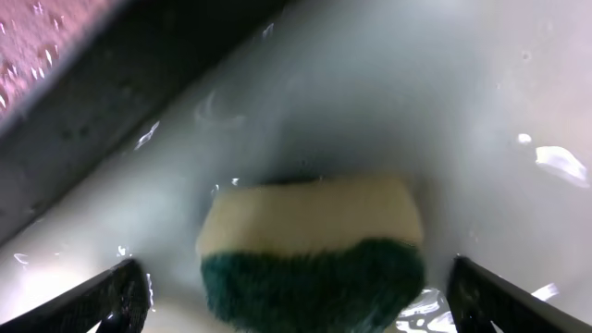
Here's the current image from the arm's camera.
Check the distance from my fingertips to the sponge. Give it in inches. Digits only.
1.3

